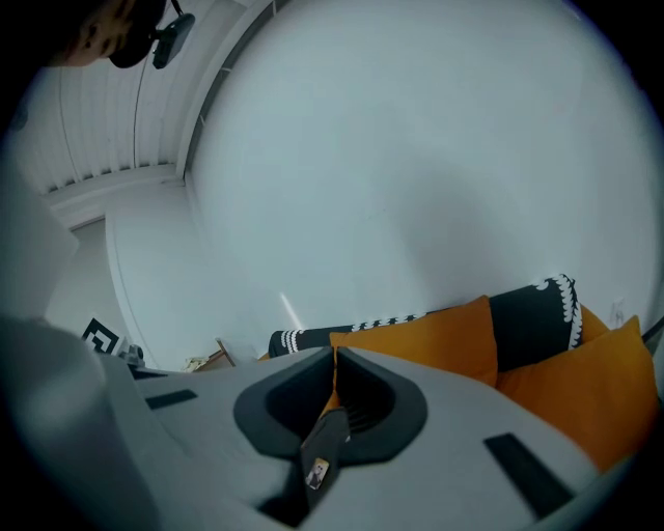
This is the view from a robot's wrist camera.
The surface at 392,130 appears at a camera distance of 36.2 cm.
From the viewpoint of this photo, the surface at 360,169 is 45.3 cm away.
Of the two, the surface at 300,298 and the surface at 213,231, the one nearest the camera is the surface at 300,298.
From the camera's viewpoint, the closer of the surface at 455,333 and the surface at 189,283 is the surface at 455,333.
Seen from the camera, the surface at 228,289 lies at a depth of 129.6 cm.
